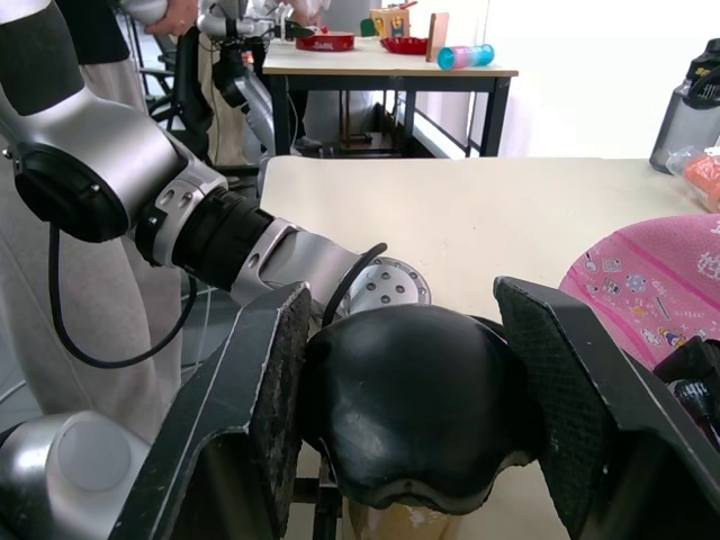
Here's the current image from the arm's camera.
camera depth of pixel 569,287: 261 mm
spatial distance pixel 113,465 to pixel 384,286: 270 mm
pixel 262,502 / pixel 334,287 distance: 178 mm
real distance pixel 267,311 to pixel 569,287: 231 mm
